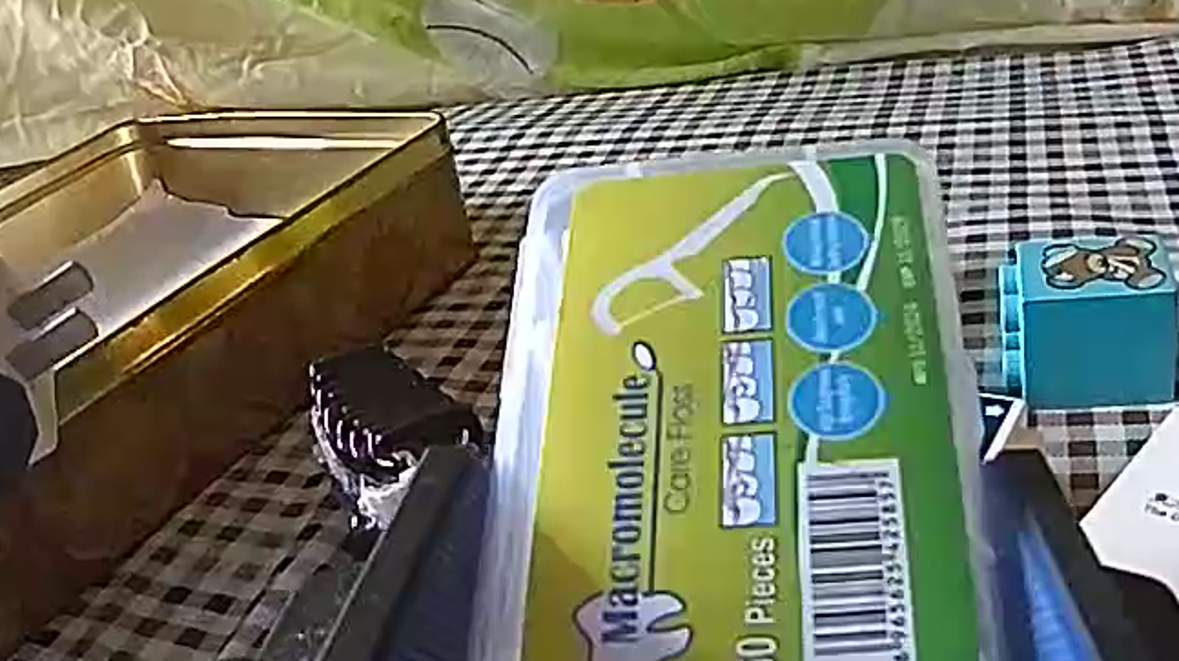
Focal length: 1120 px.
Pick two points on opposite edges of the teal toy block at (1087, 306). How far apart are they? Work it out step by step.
Real size ≈ 4.2 cm
Endpoints: (1087, 235), (1087, 406)
Apparent size = 406 − 235 = 171 px
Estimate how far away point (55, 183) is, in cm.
42.1
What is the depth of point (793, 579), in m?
0.099
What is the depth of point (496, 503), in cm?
10.9
